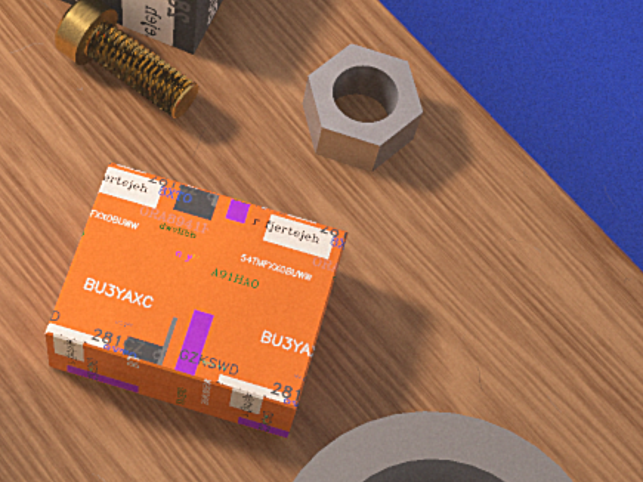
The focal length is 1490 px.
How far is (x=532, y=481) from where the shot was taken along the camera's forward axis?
18.33 inches

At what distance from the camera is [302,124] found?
1.861 feet

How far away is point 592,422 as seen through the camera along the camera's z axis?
0.529 m

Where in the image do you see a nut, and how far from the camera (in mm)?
[373, 83], 567 mm

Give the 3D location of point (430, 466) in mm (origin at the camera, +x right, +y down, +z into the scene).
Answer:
(35, 71, 472)

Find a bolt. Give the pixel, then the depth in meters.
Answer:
(121,55), 0.550 meters

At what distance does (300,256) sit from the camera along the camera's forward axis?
50.8 cm

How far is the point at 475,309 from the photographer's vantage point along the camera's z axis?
0.542 metres

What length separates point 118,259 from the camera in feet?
1.638

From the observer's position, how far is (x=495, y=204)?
56.2 centimetres

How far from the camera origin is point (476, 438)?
47.0 cm
